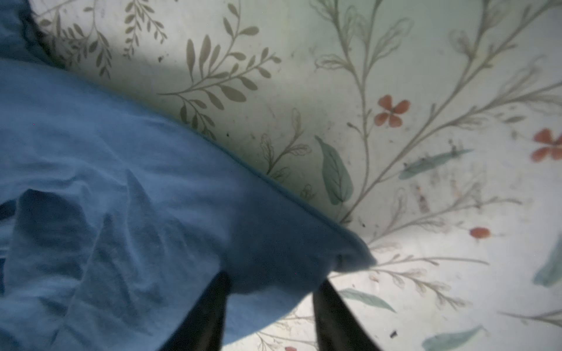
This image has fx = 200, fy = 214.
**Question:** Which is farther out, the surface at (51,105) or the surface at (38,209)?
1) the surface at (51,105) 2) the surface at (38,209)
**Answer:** 2) the surface at (38,209)

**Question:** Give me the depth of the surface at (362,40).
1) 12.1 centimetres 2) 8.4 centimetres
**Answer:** 2) 8.4 centimetres

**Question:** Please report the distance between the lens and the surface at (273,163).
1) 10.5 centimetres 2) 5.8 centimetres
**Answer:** 1) 10.5 centimetres

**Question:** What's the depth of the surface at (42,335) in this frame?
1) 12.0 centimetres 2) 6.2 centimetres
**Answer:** 1) 12.0 centimetres

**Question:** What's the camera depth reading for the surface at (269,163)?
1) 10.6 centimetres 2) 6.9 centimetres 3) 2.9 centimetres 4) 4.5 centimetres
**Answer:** 1) 10.6 centimetres

